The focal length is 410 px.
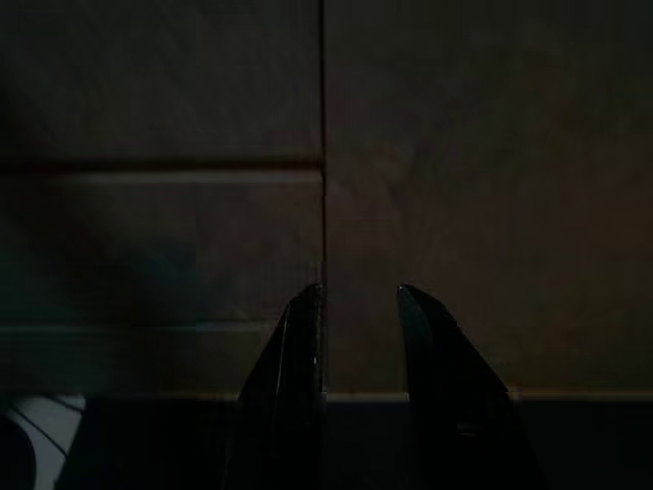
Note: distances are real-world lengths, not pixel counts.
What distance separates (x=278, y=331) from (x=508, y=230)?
0.332m

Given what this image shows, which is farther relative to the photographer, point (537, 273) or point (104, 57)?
point (537, 273)

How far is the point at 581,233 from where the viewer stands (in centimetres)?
36.7

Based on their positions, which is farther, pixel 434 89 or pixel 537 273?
pixel 537 273

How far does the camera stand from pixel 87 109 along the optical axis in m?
0.280

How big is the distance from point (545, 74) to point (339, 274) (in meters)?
0.250

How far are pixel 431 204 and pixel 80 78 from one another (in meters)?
0.271

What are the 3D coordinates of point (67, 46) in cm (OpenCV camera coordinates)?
(-15.7, -11.4, 24.6)

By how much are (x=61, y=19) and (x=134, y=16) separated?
1.67 inches

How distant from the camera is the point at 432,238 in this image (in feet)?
1.230

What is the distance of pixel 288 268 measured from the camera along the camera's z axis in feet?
1.367

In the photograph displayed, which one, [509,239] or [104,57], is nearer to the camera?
[104,57]

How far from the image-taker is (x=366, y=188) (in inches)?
13.07

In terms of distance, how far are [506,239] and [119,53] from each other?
338 mm

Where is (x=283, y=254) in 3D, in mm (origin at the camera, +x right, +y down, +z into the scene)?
(-42, 19, 399)

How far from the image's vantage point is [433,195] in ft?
1.100

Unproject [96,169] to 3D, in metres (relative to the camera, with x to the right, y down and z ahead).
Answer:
(-0.182, -0.051, 0.320)

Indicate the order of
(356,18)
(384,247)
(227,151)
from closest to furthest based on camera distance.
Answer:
1. (356,18)
2. (227,151)
3. (384,247)

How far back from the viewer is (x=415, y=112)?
0.909 feet

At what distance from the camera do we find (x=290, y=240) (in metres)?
0.383

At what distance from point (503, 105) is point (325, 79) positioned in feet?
0.395

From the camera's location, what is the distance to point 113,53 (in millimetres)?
250

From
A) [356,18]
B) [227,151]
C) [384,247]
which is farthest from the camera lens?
[384,247]
